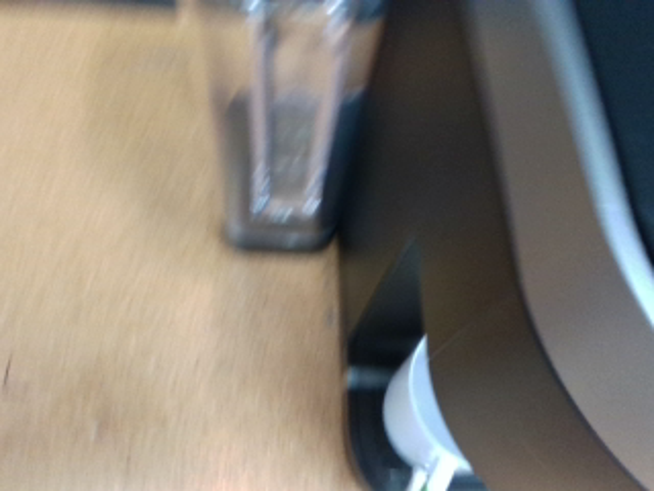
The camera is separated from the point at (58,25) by 47.4cm.
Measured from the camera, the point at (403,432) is 32.5cm away.
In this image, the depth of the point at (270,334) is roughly 39.5cm.
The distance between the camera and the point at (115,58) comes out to 46.8cm.
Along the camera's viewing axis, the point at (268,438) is 37.0cm out.
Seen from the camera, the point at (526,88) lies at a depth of 13.1cm.
